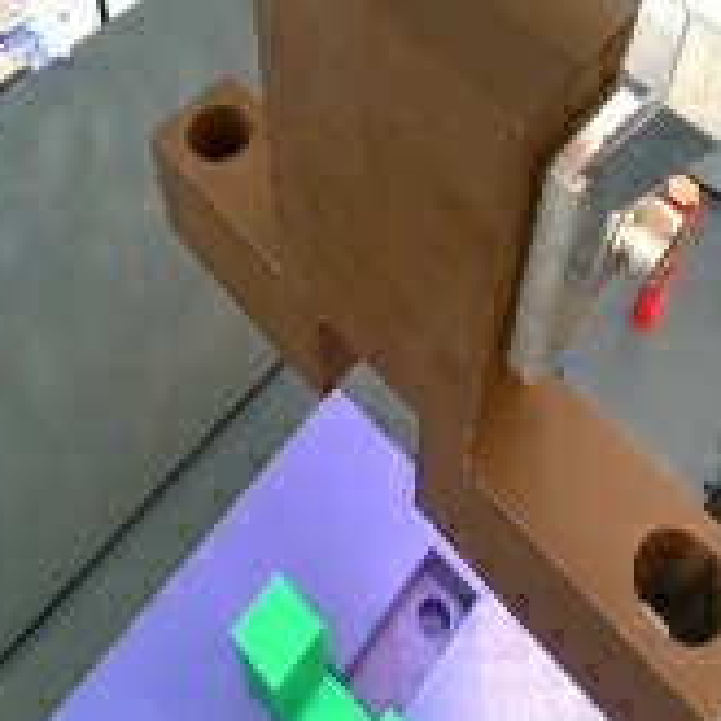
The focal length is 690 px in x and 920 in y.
Q: From where the camera is, is the spot at (513, 522) the more distant one compared to the spot at (303, 622)?
[A] Yes [B] No
A: B
Q: From where the camera is, is the spot at (426, 653) the more distant one compared to the spot at (627, 128)?
[A] Yes [B] No
A: A
Q: From where the camera is, is the spot at (399, 456) the more distant one compared to the spot at (308, 251)?
[A] Yes [B] No
A: A
Q: Can you tell if the spot at (679, 578) is more than 8cm away from the camera?
[A] No [B] Yes
A: B
Q: Estimate the real-world distance between the spot at (679, 578) and the spot at (627, 128).
[A] 10cm [B] 17cm [C] 3cm [D] 6cm
A: A
Q: If you stretched a string from the spot at (513, 522) straight to the spot at (308, 251), how long would it be?
[A] 7cm [B] 14cm
A: A
